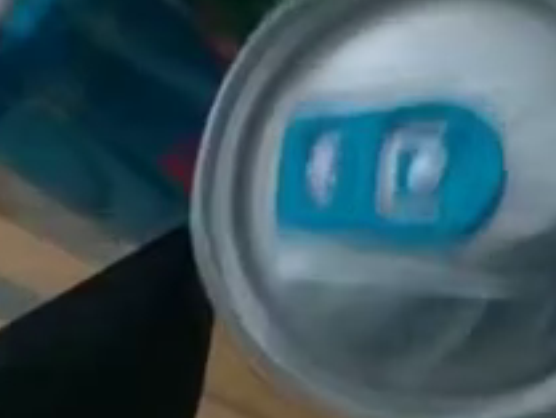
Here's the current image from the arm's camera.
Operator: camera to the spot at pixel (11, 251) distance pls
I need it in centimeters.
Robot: 27 centimeters
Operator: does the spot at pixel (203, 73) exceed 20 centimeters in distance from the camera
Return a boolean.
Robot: False
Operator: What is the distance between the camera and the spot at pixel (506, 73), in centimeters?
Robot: 9 centimeters
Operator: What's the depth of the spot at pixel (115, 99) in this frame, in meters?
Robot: 0.14 meters
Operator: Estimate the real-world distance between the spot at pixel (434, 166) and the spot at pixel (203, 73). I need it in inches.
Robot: 3 inches
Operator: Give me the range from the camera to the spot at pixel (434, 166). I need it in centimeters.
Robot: 8 centimeters
